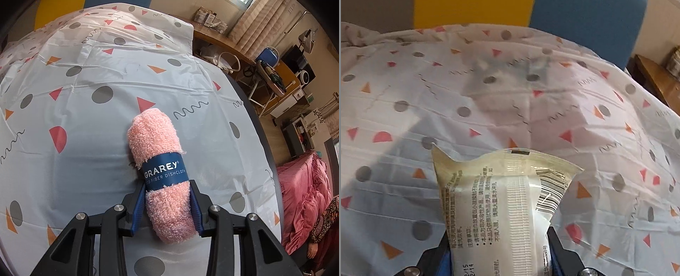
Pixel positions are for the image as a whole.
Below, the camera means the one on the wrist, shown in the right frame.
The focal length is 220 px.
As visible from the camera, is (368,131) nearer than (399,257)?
No

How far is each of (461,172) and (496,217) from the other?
32 millimetres

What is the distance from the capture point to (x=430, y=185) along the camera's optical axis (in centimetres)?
32.0

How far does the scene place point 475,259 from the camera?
0.086 metres

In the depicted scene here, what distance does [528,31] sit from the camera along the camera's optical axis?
61.1 centimetres

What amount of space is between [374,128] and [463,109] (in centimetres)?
19.5

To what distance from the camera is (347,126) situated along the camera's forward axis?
0.329 metres

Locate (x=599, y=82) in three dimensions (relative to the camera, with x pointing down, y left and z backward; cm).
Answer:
(-14.5, -22.0, -50.2)

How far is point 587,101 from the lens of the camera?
0.434 m

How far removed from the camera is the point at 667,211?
388 millimetres

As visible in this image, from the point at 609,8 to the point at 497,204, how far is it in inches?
29.21

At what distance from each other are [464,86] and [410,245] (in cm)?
37.9

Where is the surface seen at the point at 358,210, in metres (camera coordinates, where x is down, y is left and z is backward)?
(0.103, 0.239, -0.263)

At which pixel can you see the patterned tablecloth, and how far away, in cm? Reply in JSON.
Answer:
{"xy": [360, 146], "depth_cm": 32.4}

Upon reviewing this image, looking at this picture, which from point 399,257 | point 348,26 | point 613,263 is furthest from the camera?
point 348,26

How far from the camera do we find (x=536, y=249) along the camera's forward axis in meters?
0.090

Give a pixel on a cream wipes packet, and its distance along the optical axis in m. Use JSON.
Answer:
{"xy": [501, 238], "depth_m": 0.090}

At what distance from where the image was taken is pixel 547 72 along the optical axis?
1.674 ft

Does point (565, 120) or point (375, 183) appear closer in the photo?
point (375, 183)
